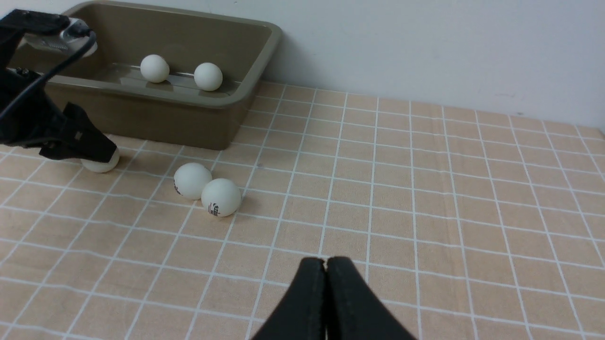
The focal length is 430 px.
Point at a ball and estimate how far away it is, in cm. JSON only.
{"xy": [221, 195], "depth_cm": 43.5}
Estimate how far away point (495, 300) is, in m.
0.40
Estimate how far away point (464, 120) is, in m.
0.62
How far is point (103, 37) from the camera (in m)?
0.64
